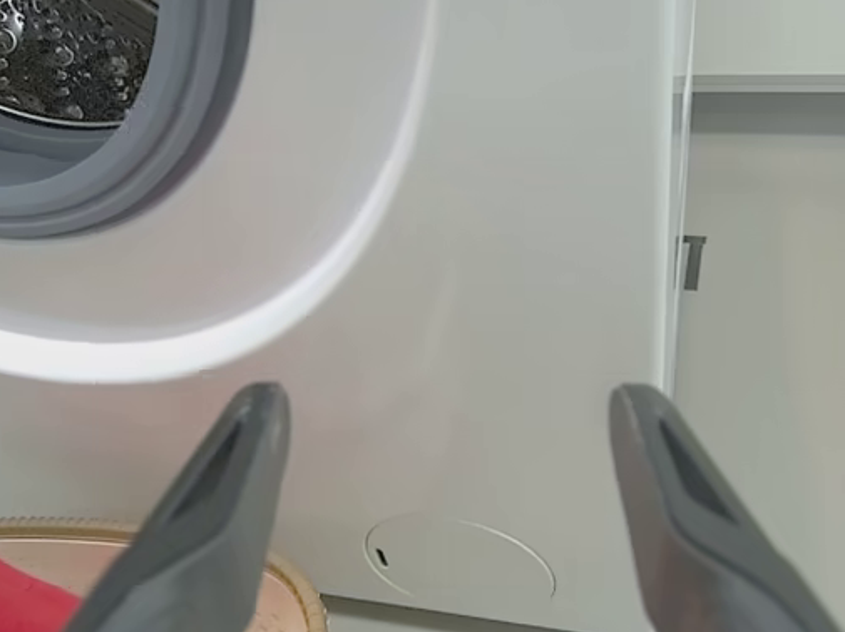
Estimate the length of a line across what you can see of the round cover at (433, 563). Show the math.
True size ≈ 10.5 cm
Edge pixels: (368, 555), (554, 579)
Size in pixels = √((554 − 368)² + (579 − 555)²) = 188 px
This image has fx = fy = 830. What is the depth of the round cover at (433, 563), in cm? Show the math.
Depth = focal length × true size ÷ size in pixels = 830 × 10.5 ÷ 188 = 46.4 cm
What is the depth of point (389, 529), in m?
0.444
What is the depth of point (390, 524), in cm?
44.1
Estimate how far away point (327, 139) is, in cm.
30.1
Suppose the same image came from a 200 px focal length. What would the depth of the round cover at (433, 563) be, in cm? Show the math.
Depth = focal length × true size ÷ size in pixels = 200 × 10.5 ÷ 188 = 11.2 cm
